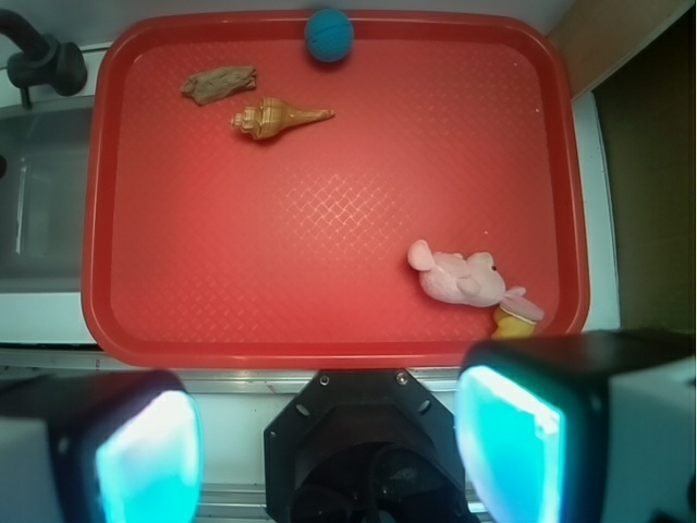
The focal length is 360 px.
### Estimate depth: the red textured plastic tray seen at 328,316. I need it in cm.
31.0 cm

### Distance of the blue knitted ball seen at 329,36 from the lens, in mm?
307 mm

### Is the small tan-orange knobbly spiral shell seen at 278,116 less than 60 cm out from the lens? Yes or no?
Yes

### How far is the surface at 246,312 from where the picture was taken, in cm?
30.9 cm

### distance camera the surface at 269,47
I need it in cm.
33.1 cm

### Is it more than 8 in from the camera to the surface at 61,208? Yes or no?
Yes

